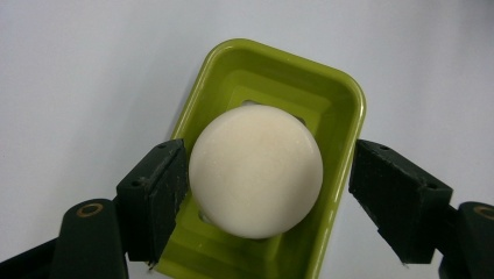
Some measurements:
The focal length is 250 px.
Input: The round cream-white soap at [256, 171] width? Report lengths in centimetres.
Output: Somewhere near 6.4 centimetres.
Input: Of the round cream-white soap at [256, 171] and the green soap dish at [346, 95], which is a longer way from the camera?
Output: The green soap dish lies farther out.
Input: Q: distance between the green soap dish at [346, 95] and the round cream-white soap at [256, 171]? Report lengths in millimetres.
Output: roughly 69 millimetres
